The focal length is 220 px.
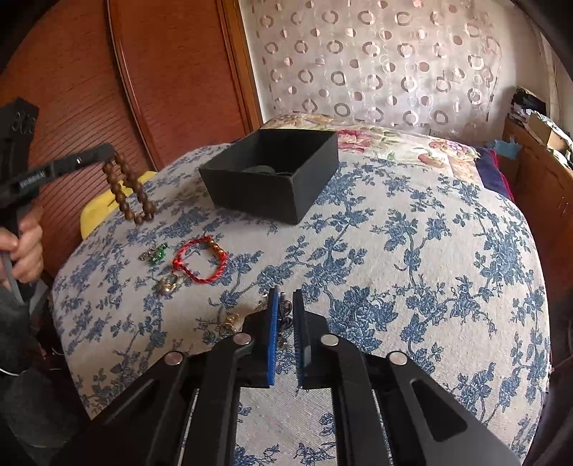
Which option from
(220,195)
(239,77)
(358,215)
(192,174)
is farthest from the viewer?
(239,77)

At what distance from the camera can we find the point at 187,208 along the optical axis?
0.289 meters

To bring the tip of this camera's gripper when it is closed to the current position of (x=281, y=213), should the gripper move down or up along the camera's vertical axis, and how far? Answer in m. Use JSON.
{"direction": "up", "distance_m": 0.065}

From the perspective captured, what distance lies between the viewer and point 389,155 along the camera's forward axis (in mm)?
900

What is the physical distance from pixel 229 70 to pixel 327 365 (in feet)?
4.871

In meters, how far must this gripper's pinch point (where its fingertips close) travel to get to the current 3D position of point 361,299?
0.065

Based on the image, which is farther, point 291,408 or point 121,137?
point 121,137

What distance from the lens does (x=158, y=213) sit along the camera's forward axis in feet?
0.979

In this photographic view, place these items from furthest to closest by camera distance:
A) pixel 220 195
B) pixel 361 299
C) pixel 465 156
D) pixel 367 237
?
1. pixel 465 156
2. pixel 220 195
3. pixel 367 237
4. pixel 361 299

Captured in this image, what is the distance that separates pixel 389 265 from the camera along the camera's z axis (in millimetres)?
174

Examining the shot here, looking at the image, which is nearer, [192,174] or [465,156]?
[192,174]

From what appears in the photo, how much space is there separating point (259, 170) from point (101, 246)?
0.960 ft

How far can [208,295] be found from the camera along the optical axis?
0.183 m

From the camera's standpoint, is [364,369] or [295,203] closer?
[364,369]

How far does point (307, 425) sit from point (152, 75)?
1187 millimetres

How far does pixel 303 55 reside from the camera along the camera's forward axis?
59.61 inches

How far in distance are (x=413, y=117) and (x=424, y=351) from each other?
210.2 centimetres

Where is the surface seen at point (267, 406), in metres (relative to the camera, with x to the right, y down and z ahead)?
(-0.012, 0.106, 0.114)

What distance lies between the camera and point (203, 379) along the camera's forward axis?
0.057m

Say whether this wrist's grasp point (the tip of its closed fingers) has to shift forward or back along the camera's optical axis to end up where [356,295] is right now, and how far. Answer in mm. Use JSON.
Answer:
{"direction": "forward", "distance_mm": 32}

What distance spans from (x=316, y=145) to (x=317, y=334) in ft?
0.831

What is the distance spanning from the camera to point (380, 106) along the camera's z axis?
5.205 ft

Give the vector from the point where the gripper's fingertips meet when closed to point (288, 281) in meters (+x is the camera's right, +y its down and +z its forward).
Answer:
(0.001, -0.004, 0.052)

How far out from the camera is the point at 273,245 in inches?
8.38

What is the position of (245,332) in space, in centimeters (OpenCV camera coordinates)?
(-1.7, 3.8, 8.6)

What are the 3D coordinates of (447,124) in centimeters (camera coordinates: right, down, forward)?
(143.4, -103.4, 135.0)

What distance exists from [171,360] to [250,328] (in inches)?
1.46
